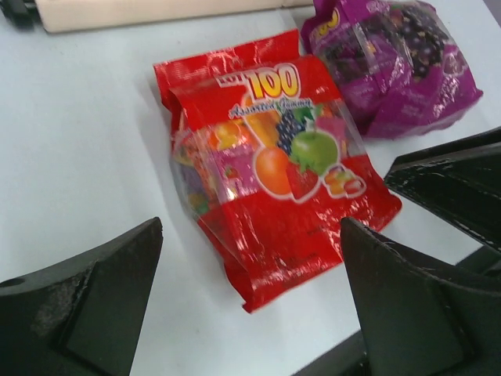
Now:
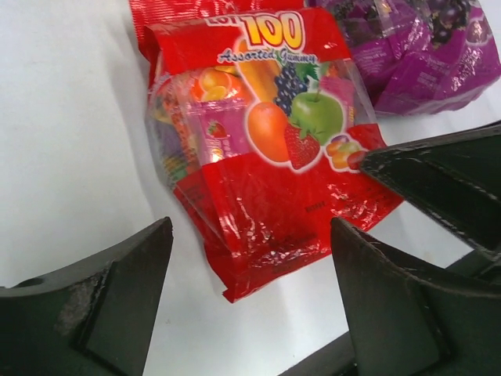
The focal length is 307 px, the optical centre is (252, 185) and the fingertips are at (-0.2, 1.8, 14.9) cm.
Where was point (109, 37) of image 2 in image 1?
[137, 93]
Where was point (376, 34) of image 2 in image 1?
[363, 71]
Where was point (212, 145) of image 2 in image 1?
[228, 185]
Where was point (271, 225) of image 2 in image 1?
[278, 248]
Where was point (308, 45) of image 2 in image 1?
[303, 91]
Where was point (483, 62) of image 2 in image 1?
[460, 90]
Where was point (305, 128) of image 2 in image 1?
[304, 163]
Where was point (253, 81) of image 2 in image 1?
[258, 130]
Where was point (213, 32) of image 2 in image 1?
[224, 92]
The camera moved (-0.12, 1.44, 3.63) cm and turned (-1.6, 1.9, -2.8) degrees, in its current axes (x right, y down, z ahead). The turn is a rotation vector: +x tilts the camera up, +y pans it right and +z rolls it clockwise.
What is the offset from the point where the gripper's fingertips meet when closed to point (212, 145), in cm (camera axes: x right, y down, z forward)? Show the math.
Same point in image 1: (228, 185)
Lens distortion: small
Without the rotation = (228, 185) rotated by (1.6, -1.9, 2.8) degrees = (218, 175)
Parallax in y = 175 − 145 = 30 px
Pixels from centre = 175 − 185 = -10 px
Depth = (focal length × move down − pixels from centre × move ahead) / parallax = (307 × 1.44 − (-10) × 3.63) / 30 = (442.08 − (-36.3)) / 30 = 478.38 / 30 = 15.9 cm
Right of the camera = (x − centre x) × depth / focal length = (212 − 252) × 15.9 / 307 = -2.1 cm
Down from the camera = (y − centre y) × depth / focal length = (145 − 185) × 15.9 / 307 = -2.1 cm
Offset = (right, down, depth) − fingertips = (-2.1, -2.1, 15.9) − (-0.2, 1.8, 14.9) = (-1.9, -3.9, 1.0) cm
Is that point where the fingertips would close? no
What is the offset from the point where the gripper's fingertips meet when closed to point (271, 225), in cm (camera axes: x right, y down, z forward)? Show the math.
Same point in image 1: (278, 248)
Lens distortion: small
Without the rotation = (278, 248) rotated by (1.6, -1.9, 2.8) degrees = (265, 240)
Parallax in y = 240 − 225 = 15 px
Pixels from centre = 240 − 185 = 55 px
Depth = (focal length × move down − pixels from centre × move ahead) / parallax = (307 × 1.44 − 55 × 3.63) / 15 = (442.08 − 199.65) / 15 = 242.43 / 15 = 16.2 cm
Right of the camera = (x − centre x) × depth / focal length = (271 − 252) × 16.2 / 307 = 1.0 cm
Down from the camera = (y − centre y) × depth / focal length = (225 − 185) × 16.2 / 307 = 2.1 cm
Offset = (right, down, depth) − fingertips = (1.0, 2.1, 16.2) − (-0.2, 1.8, 14.9) = (1.2, 0.3, 1.3) cm
Is that point where the fingertips would close? maybe
